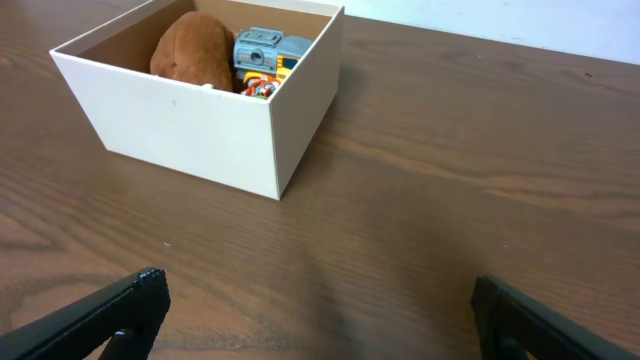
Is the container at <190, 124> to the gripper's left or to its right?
left
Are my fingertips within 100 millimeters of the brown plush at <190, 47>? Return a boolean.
false
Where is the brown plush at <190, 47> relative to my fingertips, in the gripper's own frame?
left by 124 millimeters; up by 57 millimeters; forward by 263 millimeters
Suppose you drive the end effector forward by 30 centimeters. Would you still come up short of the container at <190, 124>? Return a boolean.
false
